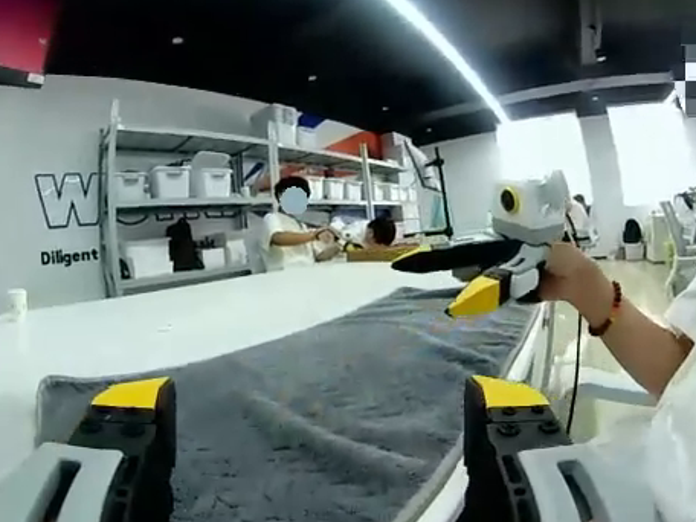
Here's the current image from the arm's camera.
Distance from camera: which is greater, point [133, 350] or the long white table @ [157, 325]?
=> long white table @ [157, 325]
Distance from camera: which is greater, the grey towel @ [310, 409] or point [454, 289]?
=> point [454, 289]
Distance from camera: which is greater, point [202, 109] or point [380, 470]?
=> point [202, 109]
